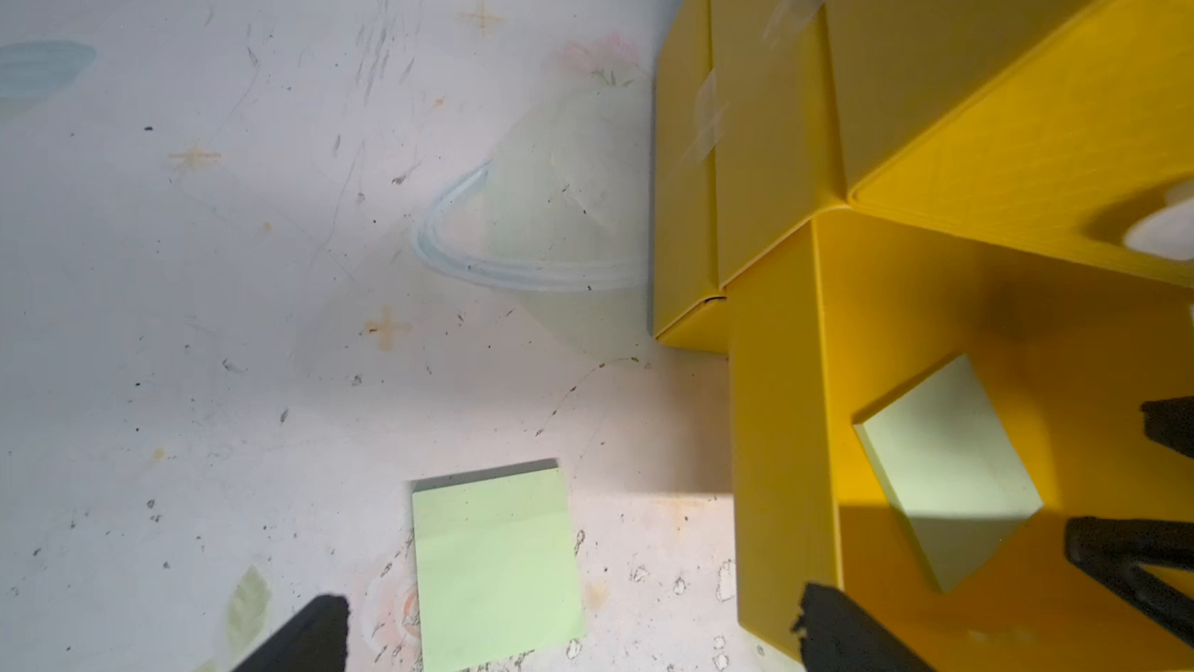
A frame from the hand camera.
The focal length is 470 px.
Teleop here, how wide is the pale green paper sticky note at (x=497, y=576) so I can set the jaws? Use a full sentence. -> The width of the pale green paper sticky note at (x=497, y=576) is 77 mm.
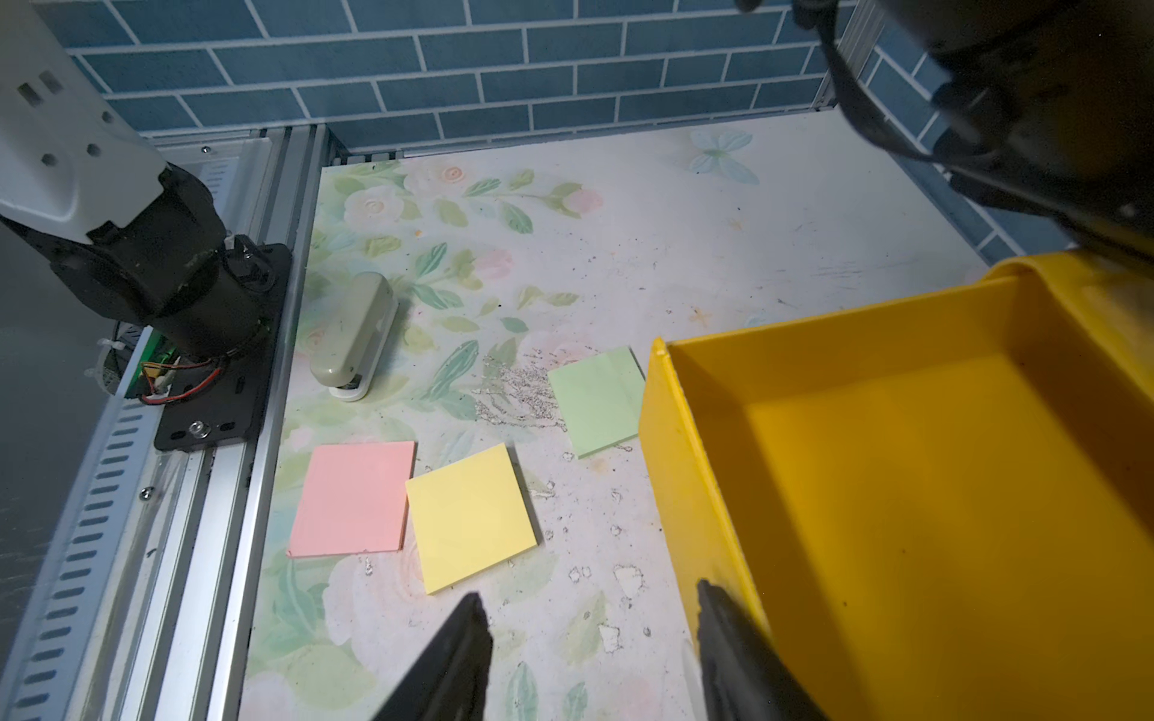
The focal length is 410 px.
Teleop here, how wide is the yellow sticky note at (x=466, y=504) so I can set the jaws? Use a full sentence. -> The width of the yellow sticky note at (x=466, y=504) is 79 mm.
